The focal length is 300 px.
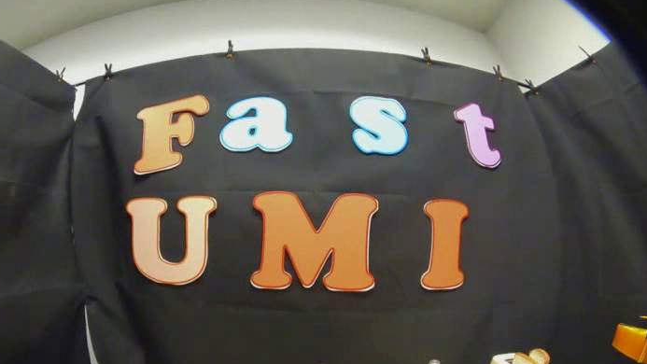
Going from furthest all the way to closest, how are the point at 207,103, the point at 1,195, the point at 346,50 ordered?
the point at 346,50, the point at 207,103, the point at 1,195

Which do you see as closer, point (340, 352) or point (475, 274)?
point (340, 352)

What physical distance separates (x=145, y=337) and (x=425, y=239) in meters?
1.050

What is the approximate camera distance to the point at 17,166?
571 millimetres

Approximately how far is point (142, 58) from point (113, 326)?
1.307 meters

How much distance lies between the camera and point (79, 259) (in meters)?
0.793

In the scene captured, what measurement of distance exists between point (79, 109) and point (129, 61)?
0.331 meters

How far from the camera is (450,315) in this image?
2.636 ft

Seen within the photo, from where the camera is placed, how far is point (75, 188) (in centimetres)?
84.0

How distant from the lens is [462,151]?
3.127ft

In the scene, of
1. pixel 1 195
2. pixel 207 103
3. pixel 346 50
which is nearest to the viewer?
pixel 1 195

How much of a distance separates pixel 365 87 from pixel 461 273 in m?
0.753

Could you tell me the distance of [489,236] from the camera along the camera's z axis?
875 mm

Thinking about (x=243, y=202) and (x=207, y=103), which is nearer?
(x=243, y=202)

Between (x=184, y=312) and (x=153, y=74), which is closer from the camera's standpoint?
(x=184, y=312)

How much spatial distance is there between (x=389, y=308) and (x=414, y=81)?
881mm

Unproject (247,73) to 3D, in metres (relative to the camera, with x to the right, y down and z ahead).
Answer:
(-0.245, -0.468, 1.020)

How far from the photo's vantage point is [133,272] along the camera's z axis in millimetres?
815

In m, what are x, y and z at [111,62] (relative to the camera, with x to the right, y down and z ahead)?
(-0.884, -0.707, 1.029)

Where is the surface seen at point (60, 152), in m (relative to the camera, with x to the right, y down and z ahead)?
(-0.956, -0.197, 0.804)

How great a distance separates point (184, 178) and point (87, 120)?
592 millimetres

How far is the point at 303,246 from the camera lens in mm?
820

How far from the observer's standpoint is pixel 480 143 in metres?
0.968
